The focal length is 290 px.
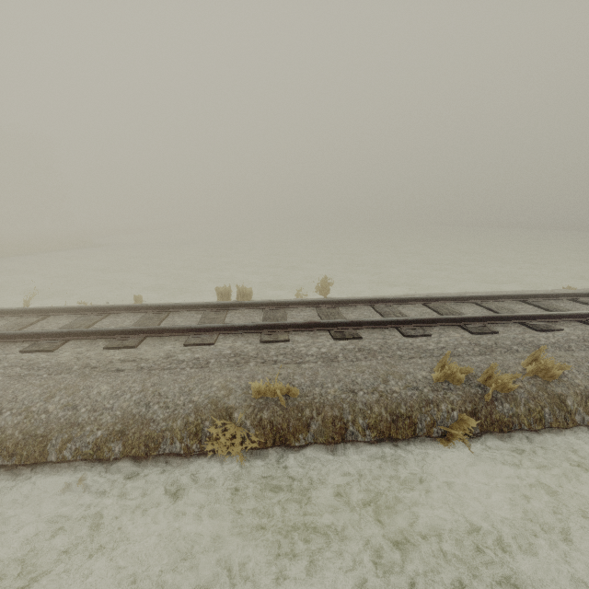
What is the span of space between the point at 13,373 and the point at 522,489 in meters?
7.84

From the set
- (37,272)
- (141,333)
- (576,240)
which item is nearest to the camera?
(141,333)

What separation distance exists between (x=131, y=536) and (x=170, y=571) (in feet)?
2.28

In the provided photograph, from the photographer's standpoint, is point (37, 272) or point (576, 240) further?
point (576, 240)

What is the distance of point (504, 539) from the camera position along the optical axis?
343cm

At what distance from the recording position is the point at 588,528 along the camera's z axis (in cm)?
354

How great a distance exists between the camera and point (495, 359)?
524 cm

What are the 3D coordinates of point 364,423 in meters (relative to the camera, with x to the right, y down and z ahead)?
(1.00, 1.84, 4.19)

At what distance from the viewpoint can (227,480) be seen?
3902 millimetres

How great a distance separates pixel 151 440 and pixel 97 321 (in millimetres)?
3936

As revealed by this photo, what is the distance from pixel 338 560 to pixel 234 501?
1.39 m

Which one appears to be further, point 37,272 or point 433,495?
point 37,272

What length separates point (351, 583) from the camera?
304cm

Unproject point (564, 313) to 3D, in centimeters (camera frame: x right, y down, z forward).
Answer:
(592, 41, 646)

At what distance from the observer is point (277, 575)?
3.10 meters

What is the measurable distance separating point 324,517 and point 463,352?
366 centimetres

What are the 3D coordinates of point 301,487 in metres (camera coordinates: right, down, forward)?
(0.09, 2.56, 3.91)

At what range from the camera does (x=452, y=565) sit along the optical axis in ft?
10.4

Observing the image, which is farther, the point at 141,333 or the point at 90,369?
the point at 141,333

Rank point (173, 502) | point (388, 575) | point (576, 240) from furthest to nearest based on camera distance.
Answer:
point (576, 240), point (173, 502), point (388, 575)

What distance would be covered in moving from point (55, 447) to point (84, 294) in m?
11.7
